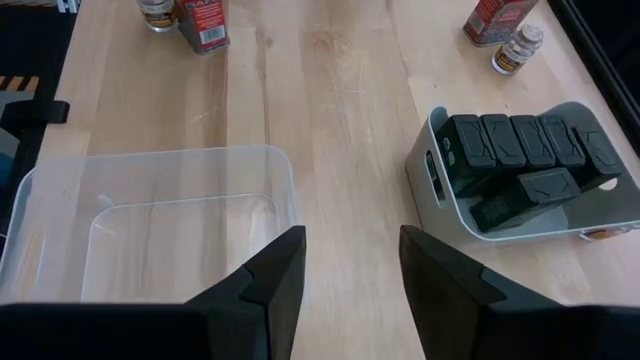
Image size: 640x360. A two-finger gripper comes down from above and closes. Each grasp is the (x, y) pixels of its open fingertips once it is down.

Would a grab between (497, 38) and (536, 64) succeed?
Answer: Yes

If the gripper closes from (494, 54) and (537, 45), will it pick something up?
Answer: Yes

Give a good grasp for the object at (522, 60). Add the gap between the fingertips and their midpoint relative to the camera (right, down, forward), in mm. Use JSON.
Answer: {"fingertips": [[498, 39], [535, 63]], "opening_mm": 60, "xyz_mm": [270, -180, 446]}

